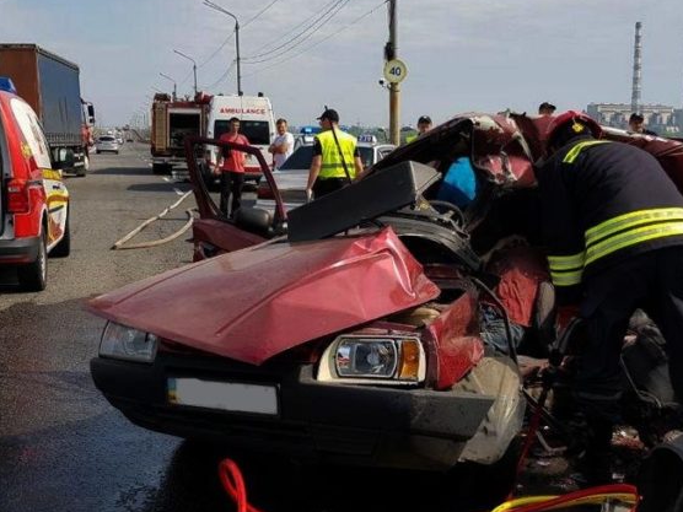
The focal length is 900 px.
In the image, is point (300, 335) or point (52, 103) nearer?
point (300, 335)

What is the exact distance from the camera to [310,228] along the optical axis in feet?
13.5

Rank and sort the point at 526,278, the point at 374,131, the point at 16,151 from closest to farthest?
the point at 526,278, the point at 16,151, the point at 374,131

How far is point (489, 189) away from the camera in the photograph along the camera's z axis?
4765 mm

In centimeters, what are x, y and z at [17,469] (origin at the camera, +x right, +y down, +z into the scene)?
(-152, 100, 421)

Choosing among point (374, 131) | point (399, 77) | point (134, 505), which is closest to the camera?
point (134, 505)

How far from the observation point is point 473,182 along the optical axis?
5625mm

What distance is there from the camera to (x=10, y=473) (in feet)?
13.7

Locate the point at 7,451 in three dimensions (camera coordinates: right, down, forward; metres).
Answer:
(-1.66, 0.97, 4.47)

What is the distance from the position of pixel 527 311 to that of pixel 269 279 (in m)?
1.67

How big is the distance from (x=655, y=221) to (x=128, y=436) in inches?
111

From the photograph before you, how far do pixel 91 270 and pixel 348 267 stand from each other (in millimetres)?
7298

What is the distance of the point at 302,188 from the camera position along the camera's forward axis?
1332 cm

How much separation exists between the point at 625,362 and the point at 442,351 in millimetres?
1569

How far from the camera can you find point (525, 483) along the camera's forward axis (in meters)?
4.02

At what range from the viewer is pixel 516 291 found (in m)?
4.57

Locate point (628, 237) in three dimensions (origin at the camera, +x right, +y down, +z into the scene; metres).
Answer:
(1.19, -0.08, 3.72)

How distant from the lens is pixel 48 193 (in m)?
9.37

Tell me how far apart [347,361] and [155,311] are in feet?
2.61

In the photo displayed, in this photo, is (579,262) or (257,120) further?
(257,120)

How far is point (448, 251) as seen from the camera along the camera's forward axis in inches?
163

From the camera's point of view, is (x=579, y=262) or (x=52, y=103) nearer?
(x=579, y=262)

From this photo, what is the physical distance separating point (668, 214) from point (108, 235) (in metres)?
10.9
